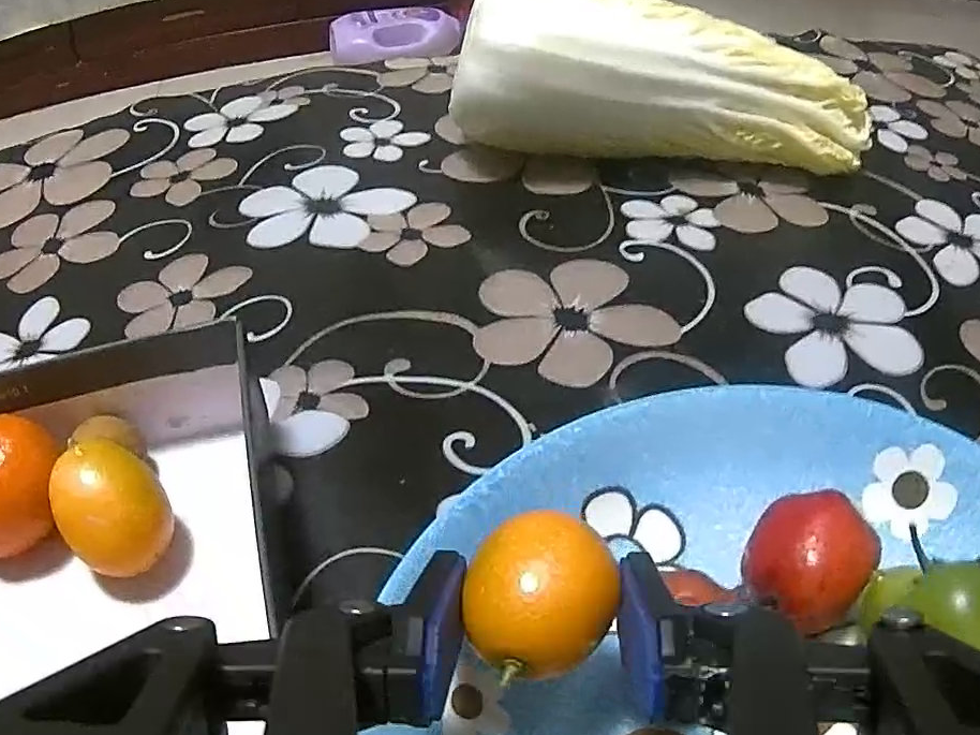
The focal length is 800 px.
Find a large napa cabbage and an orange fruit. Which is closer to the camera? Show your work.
Large napa cabbage: pixel (652, 82), depth ≈ 33.2 cm
Orange fruit: pixel (538, 592), depth ≈ 13.9 cm
Compare the depths: 13.9 < 33.2
Answer: orange fruit
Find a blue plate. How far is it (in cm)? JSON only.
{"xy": [715, 430], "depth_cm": 21.8}
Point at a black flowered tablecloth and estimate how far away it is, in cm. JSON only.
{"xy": [866, 311], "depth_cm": 30.5}
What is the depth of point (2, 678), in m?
0.175
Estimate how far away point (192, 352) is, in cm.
22.0
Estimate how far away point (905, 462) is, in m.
0.214
